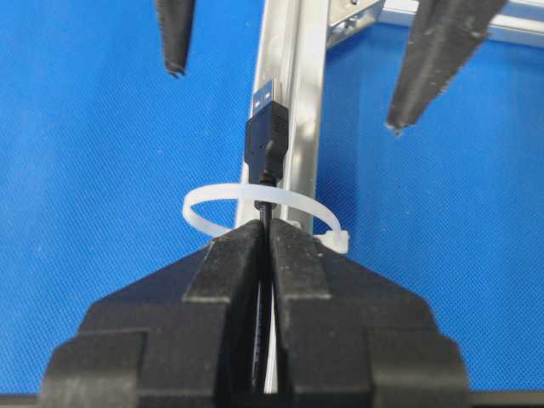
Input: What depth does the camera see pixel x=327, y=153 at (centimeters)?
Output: 25.3 cm
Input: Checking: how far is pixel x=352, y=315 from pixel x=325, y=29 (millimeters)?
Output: 197 mm
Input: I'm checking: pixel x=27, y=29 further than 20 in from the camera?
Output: No
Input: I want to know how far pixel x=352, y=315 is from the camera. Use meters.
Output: 0.078 m
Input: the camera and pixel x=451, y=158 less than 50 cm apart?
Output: Yes
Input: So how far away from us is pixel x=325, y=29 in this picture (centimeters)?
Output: 24.9 cm
